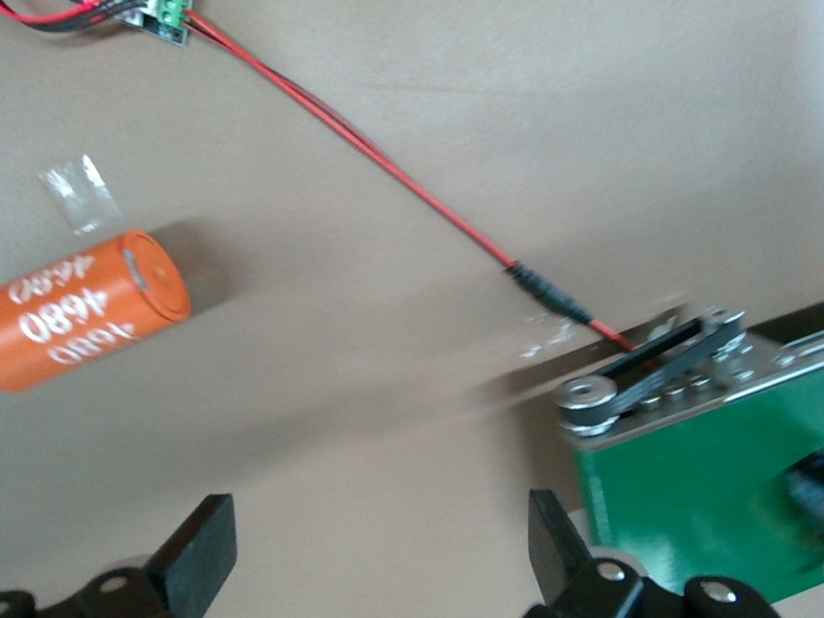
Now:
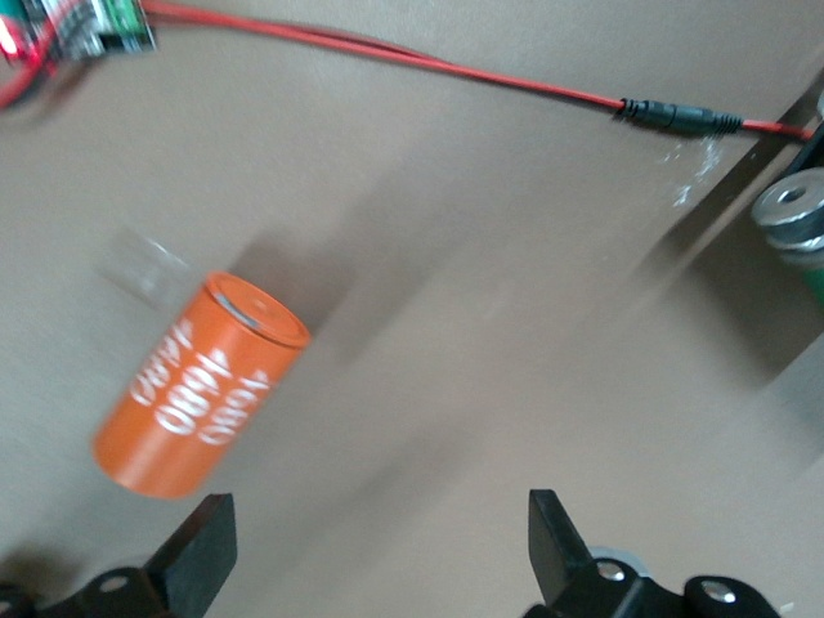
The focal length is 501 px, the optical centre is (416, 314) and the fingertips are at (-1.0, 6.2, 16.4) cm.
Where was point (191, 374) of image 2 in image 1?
[69, 299]
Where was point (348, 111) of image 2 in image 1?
[307, 165]
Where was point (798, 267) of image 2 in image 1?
[568, 444]
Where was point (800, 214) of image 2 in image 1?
[576, 405]
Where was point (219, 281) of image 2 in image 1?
[136, 238]
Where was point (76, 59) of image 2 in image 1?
[116, 19]
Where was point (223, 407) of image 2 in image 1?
[81, 337]
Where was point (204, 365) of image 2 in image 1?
[84, 297]
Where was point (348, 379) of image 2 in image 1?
[204, 362]
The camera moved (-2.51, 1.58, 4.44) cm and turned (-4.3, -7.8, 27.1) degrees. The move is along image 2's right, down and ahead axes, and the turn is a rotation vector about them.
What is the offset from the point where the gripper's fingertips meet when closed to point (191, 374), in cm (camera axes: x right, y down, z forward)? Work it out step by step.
Same point in image 1: (69, 299)
Lens distortion: small, but the parallax is too slight for a reliable depth
Estimated depth ≈ 17.6 cm
Right of the camera = (x - centre x) · depth / focal length = (191 - 416) · 17.6 / 501 = -7.9 cm
Down from the camera = (y - centre y) · depth / focal length = (374 - 314) · 17.6 / 501 = 2.1 cm
Offset = (right, down, depth) - fingertips = (-7.9, 2.1, 17.6) - (-1.0, 6.2, 16.4) = (-6.9, -4.1, 1.2) cm
Is that point where the fingertips would close? no
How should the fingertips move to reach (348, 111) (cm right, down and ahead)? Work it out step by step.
Same point in image 1: (307, 165)
Lens distortion: small
Without the rotation = (307, 165) rotated by (4.3, 7.8, -27.1) degrees = (309, 180)
Shift in y = 180 - 111 = 69 px
Pixels from centre = 180 - 314 = -134 px
Depth = (focal length · move down - pixels from centre · move ahead) / shift = (501 · 1.58 - (-134) · 4.44) / 69 = (791.58 - (-594.96)) / 69 = 1386.54 / 69 = 20.1 cm
Right of the camera = (x - centre x) · depth / focal length = (348 - 416) · 20.1 / 501 = -2.7 cm
Down from the camera = (y - centre y) · depth / focal length = (111 - 314) · 20.1 / 501 = -8.1 cm
Offset = (right, down, depth) - fingertips = (-2.7, -8.1, 20.1) - (-1.0, 6.2, 16.4) = (-1.7, -14.3, 3.7) cm
Is that point where the fingertips would close? no
